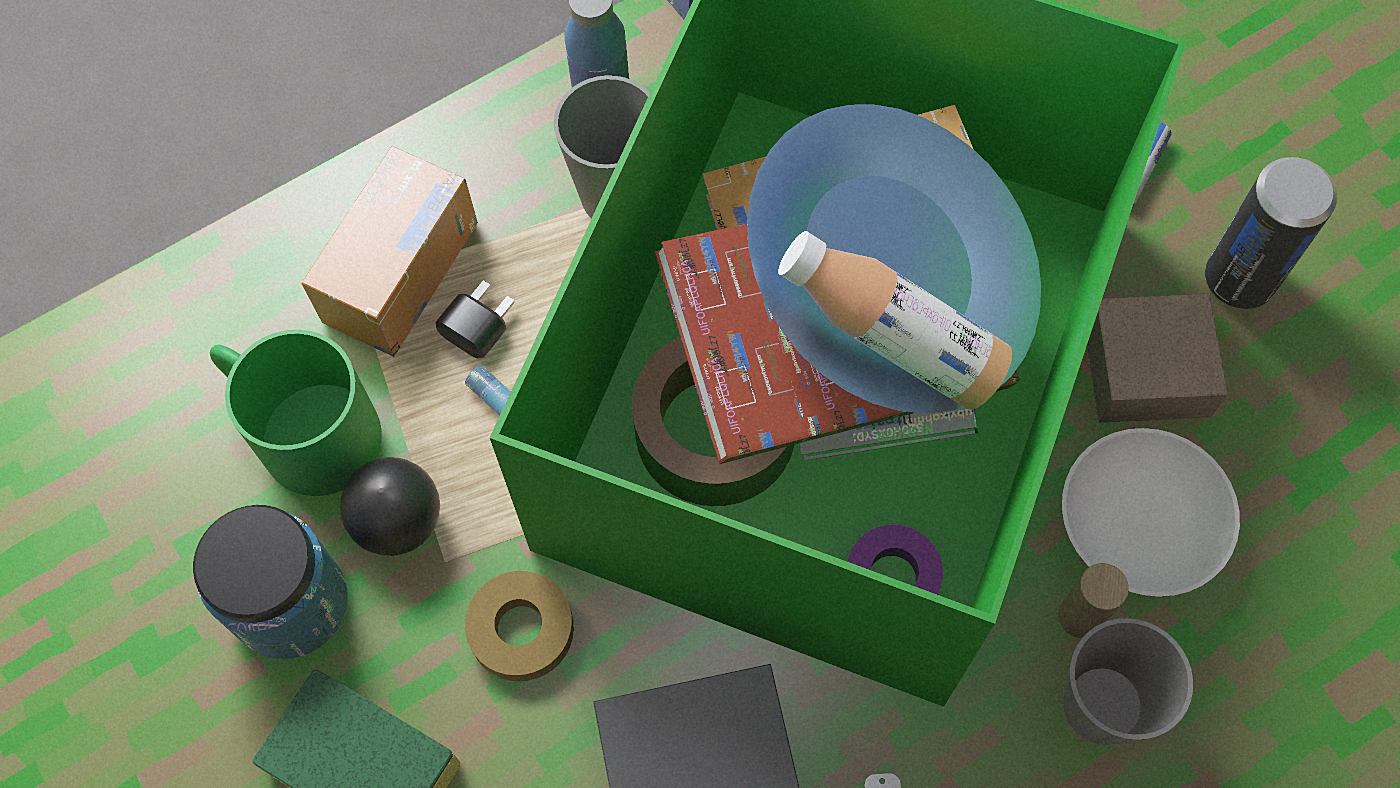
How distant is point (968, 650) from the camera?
96.2 centimetres

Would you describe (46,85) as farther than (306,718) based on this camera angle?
Yes

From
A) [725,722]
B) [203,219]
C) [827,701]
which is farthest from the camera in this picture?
[203,219]

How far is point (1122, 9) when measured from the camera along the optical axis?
4.295ft

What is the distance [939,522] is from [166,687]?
53.6cm

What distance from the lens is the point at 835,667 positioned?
3.647 feet

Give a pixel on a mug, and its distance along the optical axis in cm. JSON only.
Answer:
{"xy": [299, 407], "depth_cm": 118.3}

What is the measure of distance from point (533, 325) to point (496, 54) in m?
1.14

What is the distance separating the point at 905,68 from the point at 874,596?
41.8cm

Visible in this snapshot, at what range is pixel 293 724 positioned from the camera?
1060 millimetres

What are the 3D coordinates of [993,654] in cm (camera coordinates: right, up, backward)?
(19.7, -17.5, -111.4)

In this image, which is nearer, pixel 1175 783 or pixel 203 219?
pixel 1175 783

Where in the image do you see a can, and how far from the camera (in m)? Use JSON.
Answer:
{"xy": [1270, 232], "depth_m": 1.105}

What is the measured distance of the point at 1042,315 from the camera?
47.46 inches

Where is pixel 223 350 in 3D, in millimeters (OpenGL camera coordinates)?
(-321, 29, -1116)

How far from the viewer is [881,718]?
109.8 cm

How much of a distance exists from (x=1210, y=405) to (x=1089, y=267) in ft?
0.42

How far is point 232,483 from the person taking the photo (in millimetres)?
1166

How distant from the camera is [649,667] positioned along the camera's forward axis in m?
1.11
